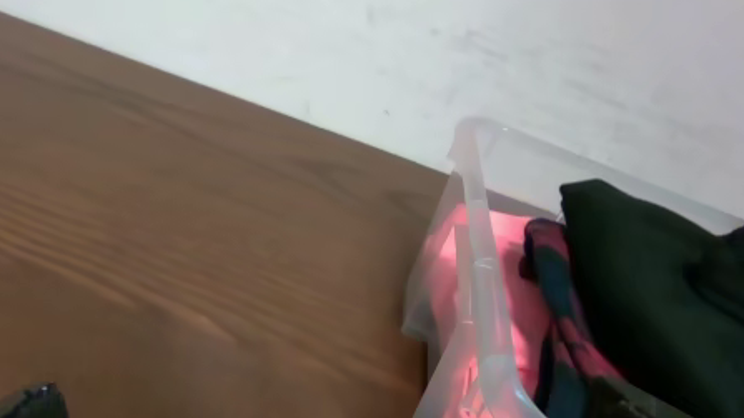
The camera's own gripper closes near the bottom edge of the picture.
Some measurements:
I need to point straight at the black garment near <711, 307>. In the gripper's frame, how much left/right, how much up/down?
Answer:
Right 0.191 meters / down 0.079 meters.
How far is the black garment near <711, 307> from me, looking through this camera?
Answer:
0.255 meters.
